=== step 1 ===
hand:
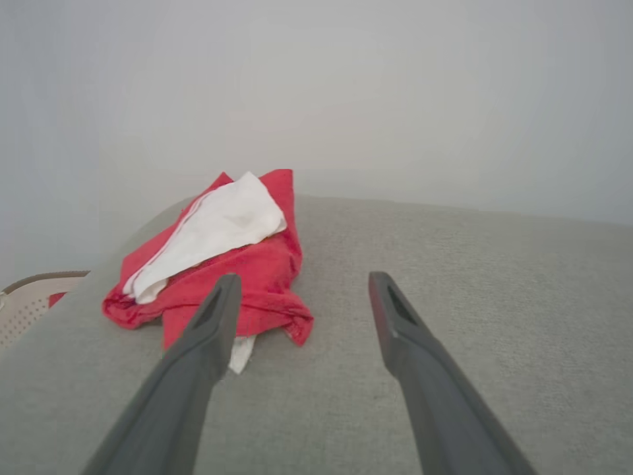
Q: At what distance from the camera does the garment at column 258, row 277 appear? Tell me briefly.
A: Close to 23.3 cm.
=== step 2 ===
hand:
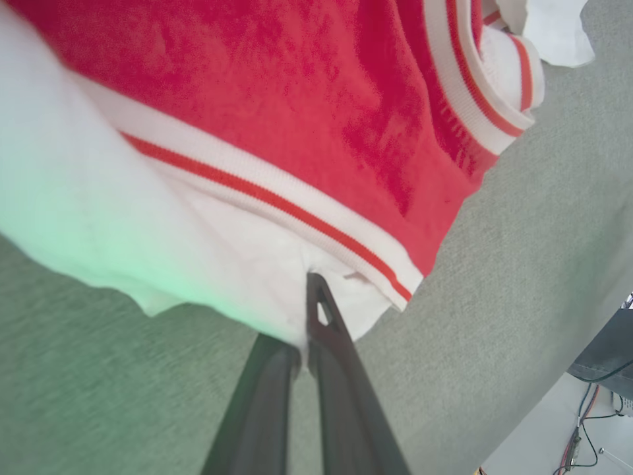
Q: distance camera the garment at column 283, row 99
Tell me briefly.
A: 9.3 cm or so.
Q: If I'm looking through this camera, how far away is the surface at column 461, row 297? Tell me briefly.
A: Maybe 16.8 cm.
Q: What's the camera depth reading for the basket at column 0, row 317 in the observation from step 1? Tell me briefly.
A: 60.6 cm from the camera.
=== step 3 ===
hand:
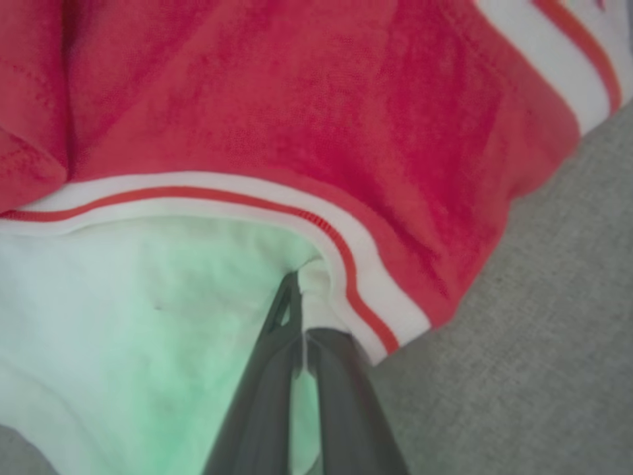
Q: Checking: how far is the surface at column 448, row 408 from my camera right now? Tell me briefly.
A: Around 8.4 cm.
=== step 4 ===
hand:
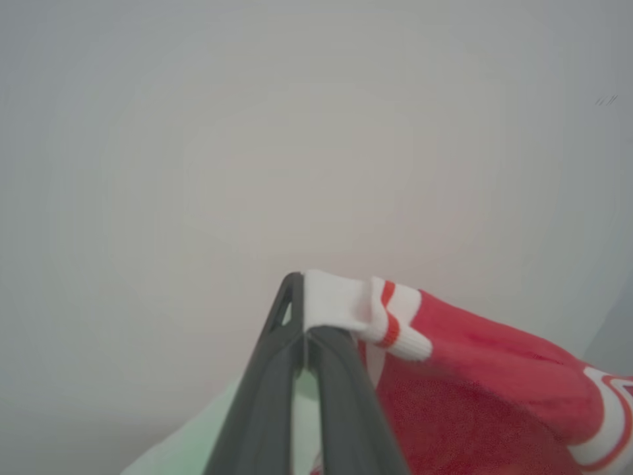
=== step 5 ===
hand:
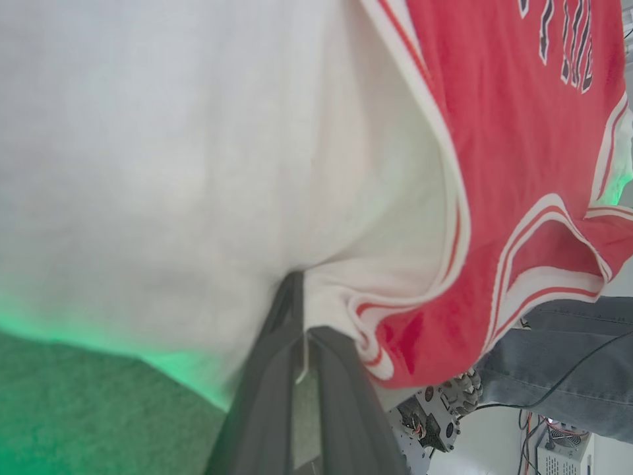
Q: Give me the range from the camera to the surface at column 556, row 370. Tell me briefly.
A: 60.4 cm.
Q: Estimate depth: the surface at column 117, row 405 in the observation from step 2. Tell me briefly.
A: About 8.3 cm from the camera.
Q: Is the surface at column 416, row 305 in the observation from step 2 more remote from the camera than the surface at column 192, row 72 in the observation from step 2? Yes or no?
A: yes
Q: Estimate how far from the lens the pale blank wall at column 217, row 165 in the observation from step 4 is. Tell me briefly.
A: That's 27.0 cm.
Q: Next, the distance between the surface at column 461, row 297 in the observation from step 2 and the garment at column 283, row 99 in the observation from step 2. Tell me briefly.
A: Estimated: 13.4 cm.
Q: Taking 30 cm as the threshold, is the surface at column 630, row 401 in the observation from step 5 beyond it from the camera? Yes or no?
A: yes
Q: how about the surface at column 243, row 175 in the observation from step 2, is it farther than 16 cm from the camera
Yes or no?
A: no
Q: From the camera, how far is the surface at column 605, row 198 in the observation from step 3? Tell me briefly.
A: 8.5 cm or so.
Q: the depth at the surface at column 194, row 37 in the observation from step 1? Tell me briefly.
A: Looks like 56.5 cm.
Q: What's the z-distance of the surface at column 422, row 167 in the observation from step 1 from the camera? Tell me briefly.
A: About 62.4 cm from the camera.
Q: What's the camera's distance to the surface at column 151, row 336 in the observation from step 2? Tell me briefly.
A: It's 8.6 cm away.
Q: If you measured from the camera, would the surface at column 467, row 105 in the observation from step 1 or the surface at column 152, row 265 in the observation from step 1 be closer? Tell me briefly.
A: The surface at column 152, row 265 in the observation from step 1, I think.
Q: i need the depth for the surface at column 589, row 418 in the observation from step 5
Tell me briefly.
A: 55.4 cm or so.
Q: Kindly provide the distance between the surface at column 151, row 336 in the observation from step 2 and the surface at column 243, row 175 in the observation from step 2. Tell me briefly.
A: roughly 5.1 cm
